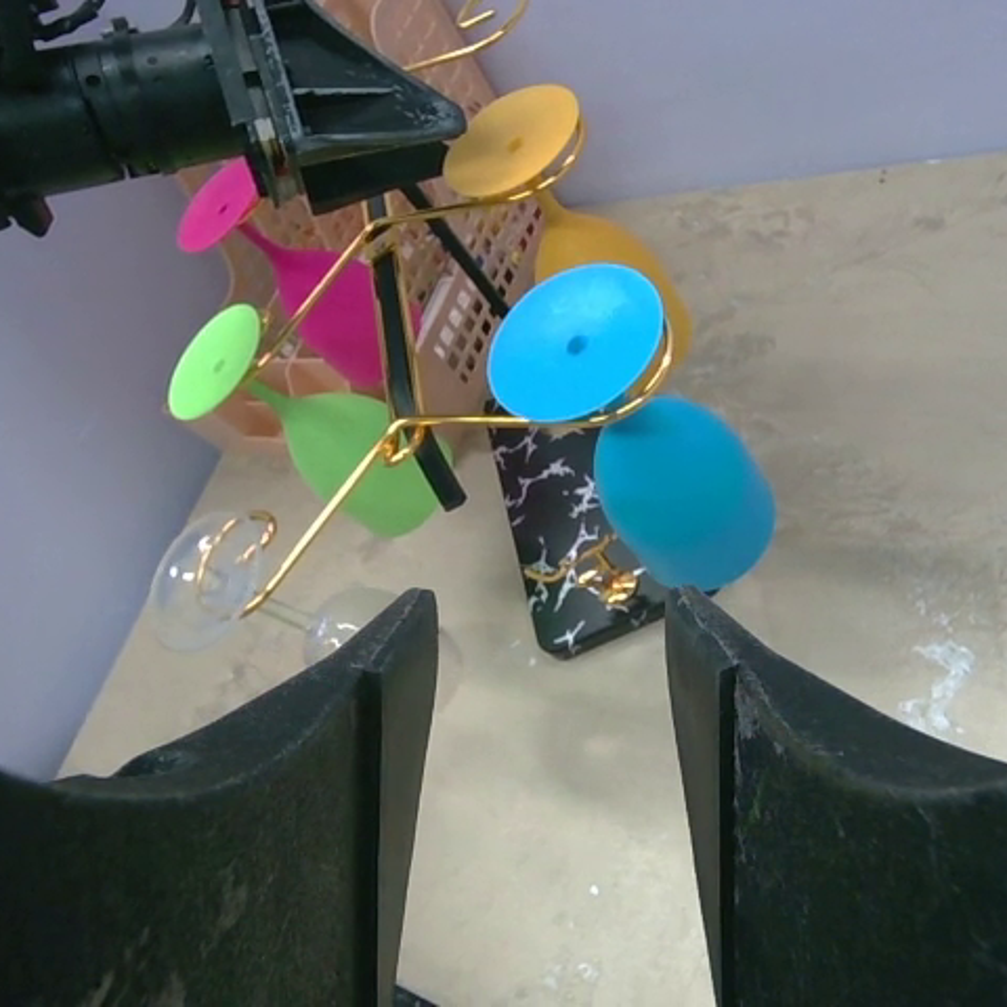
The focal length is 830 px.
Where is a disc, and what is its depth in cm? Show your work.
Position in the image: (580, 336)
Edge pixels: (507, 411), (642, 276)
Size in the image = √((642 - 507)² + (411 - 276)²) = 191 px
Actual size ≈ 7.5 cm
Depth = focal length · actual size / size in the image = 830 · 7.5 / 191 = 32.6 cm
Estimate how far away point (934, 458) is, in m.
0.545
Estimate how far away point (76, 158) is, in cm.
35.3
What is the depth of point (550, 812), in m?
0.550
